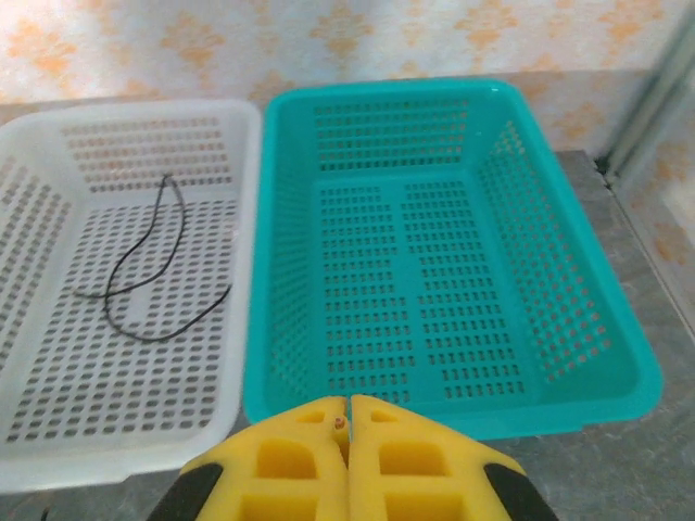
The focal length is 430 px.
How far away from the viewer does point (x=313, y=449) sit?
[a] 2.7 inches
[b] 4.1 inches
a
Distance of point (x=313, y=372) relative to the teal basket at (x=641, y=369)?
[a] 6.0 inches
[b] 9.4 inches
b
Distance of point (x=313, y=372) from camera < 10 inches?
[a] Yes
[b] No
b
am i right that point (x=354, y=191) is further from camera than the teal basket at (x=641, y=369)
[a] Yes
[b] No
a
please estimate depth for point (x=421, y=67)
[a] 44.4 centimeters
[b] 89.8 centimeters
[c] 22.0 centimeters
a
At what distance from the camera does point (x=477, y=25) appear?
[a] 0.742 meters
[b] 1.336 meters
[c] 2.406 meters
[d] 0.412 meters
d
